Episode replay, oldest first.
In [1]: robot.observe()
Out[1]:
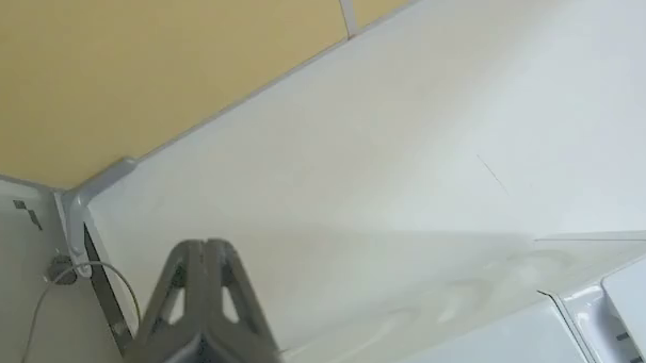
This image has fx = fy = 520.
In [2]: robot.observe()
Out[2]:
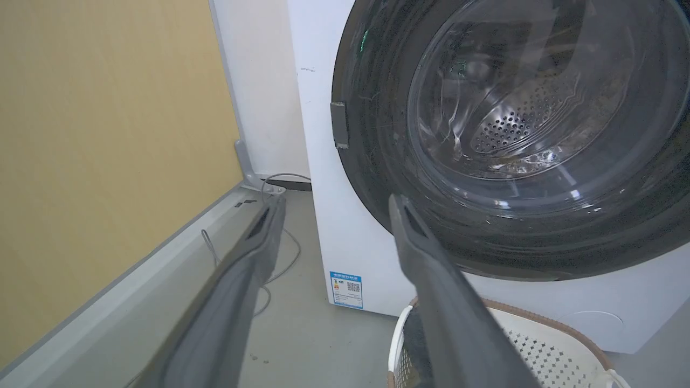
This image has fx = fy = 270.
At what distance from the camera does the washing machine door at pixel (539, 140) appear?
Approximately 37.0 cm
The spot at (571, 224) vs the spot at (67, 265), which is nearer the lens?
The spot at (571, 224)
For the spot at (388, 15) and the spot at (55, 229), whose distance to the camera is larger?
The spot at (55, 229)
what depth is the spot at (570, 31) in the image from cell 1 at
Approximately 101.8 cm
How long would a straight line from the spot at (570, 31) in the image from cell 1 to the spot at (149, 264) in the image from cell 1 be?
Approximately 93.3 cm
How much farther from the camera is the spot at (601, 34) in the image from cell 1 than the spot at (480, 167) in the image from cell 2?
59.6 cm
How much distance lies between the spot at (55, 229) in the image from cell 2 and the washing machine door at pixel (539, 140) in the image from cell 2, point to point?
Approximately 95.0 cm
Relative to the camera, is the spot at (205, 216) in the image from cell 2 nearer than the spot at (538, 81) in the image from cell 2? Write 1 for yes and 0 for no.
0
